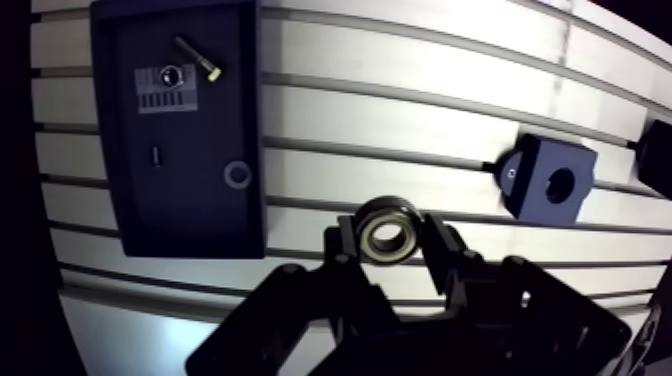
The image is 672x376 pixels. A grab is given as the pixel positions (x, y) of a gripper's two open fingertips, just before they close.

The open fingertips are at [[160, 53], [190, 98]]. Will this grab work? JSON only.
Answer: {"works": true}

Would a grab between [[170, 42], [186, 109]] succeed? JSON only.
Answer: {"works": false, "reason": "blocked"}

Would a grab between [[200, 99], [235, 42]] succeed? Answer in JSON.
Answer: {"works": true}

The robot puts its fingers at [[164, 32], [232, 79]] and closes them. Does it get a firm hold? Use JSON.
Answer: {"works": true}

